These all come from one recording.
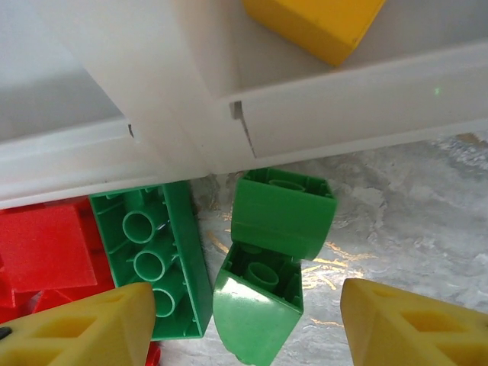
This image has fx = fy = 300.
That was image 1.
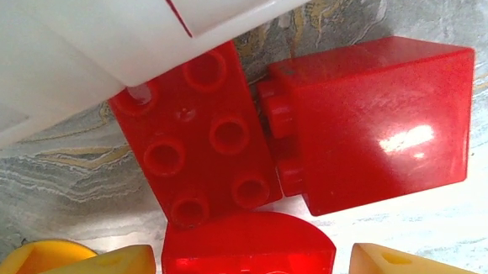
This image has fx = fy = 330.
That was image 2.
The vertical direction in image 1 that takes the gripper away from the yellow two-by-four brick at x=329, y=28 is down.
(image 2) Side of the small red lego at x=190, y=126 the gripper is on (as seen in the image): right
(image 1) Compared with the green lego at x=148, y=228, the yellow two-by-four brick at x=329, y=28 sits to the right in the photo.
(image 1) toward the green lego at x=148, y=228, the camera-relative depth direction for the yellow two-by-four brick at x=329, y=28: farther
